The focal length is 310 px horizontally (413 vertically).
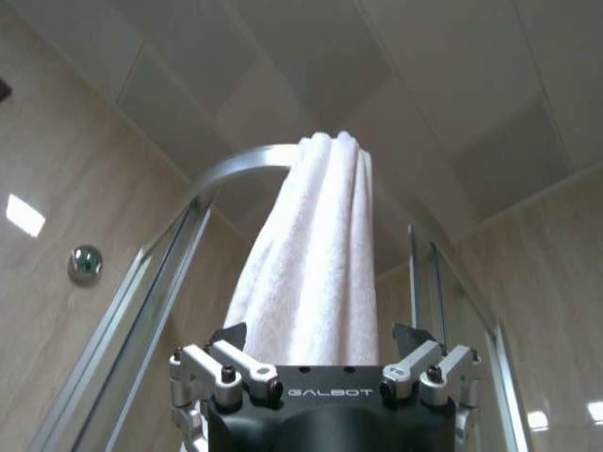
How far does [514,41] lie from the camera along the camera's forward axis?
858 millimetres

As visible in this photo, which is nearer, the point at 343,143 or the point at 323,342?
the point at 323,342

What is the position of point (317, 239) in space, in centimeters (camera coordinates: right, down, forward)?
(1.9, 1.2, 48.6)

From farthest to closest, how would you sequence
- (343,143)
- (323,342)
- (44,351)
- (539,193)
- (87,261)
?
(539,193) > (87,261) > (44,351) > (343,143) > (323,342)

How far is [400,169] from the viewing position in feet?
3.74

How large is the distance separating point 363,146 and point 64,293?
1.02m

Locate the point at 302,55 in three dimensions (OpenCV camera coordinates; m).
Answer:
(-0.006, -0.412, 0.968)

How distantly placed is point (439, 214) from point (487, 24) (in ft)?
1.74

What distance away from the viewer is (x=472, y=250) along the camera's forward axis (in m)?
1.20

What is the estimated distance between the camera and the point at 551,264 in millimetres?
962

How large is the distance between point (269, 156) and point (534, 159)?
0.91m

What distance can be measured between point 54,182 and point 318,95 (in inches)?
34.79

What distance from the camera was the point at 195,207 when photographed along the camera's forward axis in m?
0.86

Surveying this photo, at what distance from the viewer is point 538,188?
1.08 metres

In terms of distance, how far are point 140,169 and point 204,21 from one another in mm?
517

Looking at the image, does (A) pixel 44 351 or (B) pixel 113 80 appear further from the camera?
(B) pixel 113 80

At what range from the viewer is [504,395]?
850mm

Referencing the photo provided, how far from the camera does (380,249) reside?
1401mm

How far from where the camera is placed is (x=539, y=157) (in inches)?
40.17

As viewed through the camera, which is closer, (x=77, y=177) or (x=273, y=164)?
(x=273, y=164)

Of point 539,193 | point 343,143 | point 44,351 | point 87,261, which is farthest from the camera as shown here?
point 539,193

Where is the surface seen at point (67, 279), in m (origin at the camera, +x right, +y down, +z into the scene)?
(-0.724, 0.115, 0.926)

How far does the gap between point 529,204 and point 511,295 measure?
285 mm
